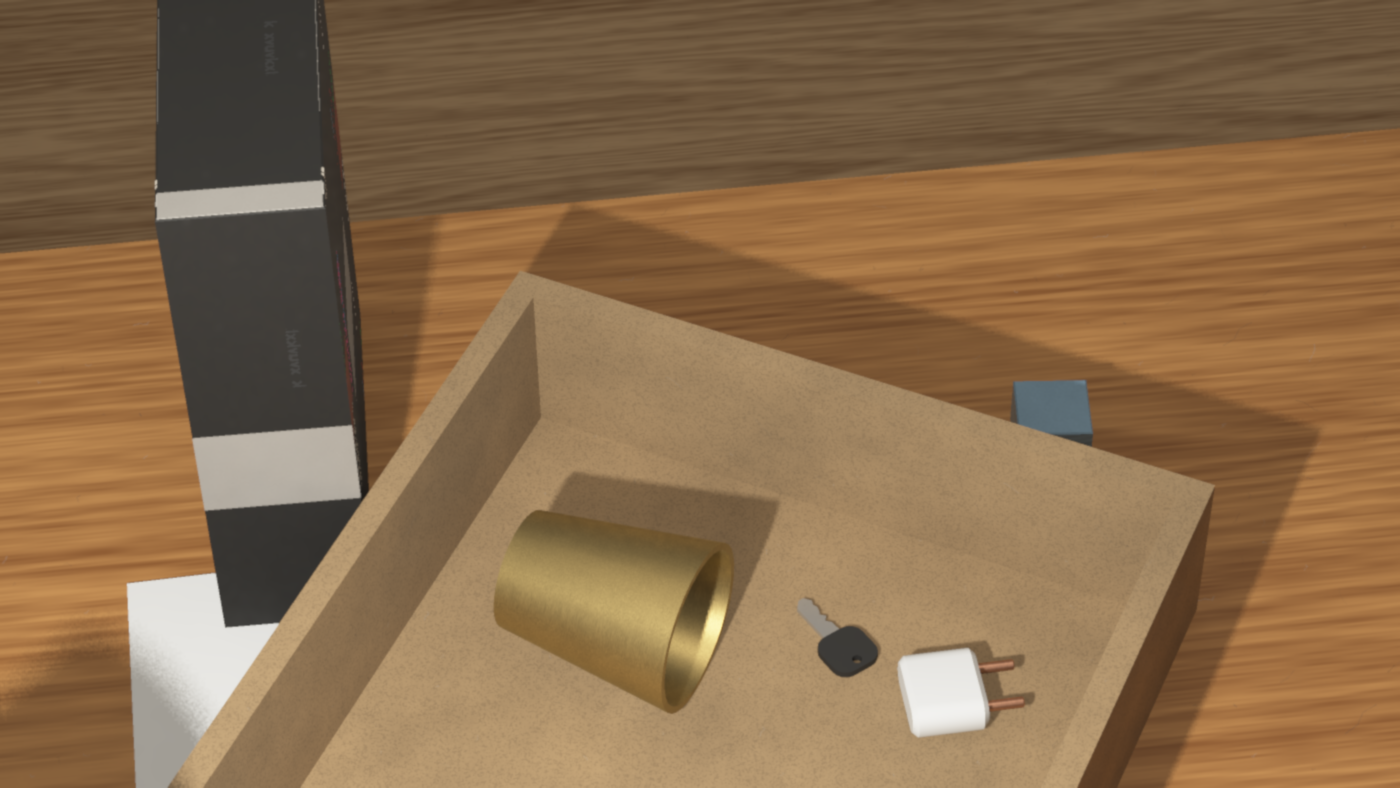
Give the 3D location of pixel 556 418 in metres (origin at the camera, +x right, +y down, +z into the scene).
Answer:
(-0.061, 0.010, 1.453)

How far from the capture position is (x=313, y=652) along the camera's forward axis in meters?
1.29

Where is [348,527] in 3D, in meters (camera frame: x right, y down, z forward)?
(-0.135, 0.051, 1.319)

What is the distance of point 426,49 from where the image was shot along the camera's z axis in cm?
292.8

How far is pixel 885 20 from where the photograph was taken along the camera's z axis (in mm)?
2948

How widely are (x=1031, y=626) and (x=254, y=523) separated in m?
0.31

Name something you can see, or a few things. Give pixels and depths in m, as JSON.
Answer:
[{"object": "plug", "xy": [949, 691], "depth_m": 1.332}, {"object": "cup", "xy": [618, 601], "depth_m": 1.308}]

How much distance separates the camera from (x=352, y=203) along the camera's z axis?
2.80 meters

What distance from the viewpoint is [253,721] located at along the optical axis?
126.0cm

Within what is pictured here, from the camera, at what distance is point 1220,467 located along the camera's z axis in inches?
56.60

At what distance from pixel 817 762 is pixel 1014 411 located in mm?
193

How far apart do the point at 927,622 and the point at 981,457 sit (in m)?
0.07

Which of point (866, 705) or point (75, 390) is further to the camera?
point (75, 390)

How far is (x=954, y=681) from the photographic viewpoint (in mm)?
1336

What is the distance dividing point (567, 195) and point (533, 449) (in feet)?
4.49

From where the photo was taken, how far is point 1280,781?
1.32m

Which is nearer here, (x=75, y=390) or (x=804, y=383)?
(x=804, y=383)

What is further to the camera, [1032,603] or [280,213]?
[1032,603]
